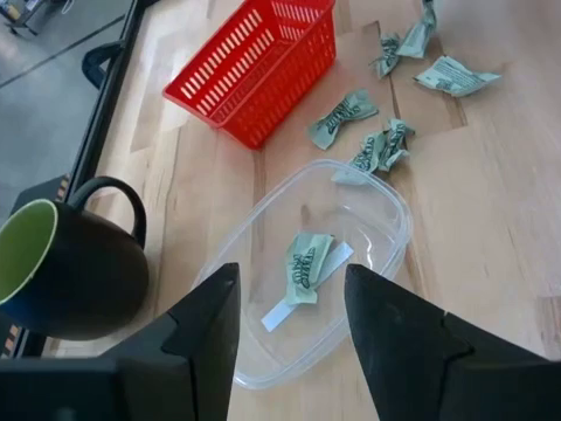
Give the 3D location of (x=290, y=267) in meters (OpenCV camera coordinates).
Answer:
(0.007, 0.041, 0.275)

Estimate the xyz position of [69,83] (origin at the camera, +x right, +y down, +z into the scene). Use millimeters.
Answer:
(-1529, -918, 2646)

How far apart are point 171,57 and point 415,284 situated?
0.440 meters

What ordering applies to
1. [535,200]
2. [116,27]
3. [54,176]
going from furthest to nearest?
[116,27] > [54,176] > [535,200]

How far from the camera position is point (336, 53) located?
364mm

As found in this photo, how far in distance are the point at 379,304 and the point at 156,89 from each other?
1.582 feet

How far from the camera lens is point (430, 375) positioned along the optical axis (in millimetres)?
64

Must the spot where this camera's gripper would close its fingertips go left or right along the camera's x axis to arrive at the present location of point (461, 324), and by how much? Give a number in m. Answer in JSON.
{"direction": "right", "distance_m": 0.030}

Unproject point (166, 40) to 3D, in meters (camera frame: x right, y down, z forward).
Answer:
(-0.165, -0.246, 0.539)

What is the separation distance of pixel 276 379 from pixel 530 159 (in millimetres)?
217

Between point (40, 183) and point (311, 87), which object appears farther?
point (40, 183)

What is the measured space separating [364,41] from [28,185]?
2478mm

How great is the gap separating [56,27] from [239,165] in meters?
3.926

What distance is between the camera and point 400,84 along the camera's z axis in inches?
12.71

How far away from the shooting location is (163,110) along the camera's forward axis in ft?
1.508

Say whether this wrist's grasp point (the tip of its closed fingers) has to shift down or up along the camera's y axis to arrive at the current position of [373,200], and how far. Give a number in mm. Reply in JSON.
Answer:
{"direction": "up", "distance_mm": 27}

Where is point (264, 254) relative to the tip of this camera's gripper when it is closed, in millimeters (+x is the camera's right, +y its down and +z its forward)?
(-17, 15, 190)

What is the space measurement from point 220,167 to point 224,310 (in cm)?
30.1

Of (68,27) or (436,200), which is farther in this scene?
(68,27)

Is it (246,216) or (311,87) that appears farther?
(311,87)

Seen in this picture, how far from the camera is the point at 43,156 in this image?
230.9cm

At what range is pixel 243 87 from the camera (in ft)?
1.349

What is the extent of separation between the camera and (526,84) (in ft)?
0.904

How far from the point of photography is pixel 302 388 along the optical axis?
24.0 cm

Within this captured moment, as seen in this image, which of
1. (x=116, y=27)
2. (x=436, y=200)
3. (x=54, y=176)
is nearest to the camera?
(x=436, y=200)

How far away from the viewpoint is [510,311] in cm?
21.4

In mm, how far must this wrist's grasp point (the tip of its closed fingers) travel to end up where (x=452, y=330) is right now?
49
